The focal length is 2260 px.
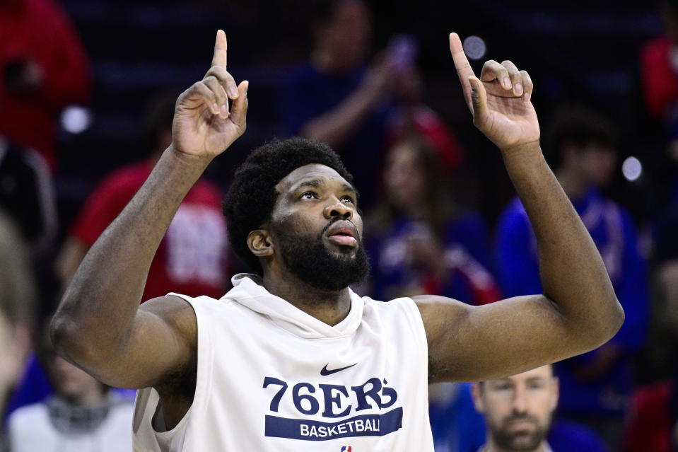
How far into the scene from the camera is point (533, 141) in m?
6.35

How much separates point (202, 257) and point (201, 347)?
5555 mm

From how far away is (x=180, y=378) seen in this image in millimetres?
6027

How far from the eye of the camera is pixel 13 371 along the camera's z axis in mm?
9078

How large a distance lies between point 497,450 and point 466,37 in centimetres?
528

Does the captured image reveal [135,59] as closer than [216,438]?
No

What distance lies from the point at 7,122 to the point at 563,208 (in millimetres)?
6700

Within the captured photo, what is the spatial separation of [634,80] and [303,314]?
746 centimetres

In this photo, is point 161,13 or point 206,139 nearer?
point 206,139

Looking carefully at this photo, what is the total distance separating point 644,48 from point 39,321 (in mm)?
3980

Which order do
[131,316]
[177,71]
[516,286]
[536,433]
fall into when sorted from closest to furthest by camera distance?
[131,316]
[536,433]
[516,286]
[177,71]

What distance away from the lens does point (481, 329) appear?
6.50m

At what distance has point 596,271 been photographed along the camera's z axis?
635 centimetres

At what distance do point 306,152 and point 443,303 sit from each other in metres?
0.61

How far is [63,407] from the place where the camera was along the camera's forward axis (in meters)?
9.90

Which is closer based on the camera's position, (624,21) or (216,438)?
(216,438)

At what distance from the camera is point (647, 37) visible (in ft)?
52.7

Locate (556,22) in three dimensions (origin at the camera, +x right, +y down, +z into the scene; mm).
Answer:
(1573, -1470, 16375)

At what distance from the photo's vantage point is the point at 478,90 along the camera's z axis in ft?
20.3

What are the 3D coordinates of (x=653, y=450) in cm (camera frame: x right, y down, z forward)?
(158, 113, 1132)

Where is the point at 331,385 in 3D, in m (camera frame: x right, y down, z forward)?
(-0.02, 0.43, 6.15)

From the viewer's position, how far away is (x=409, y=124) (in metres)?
12.6

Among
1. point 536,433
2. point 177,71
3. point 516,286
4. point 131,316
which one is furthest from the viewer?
point 177,71
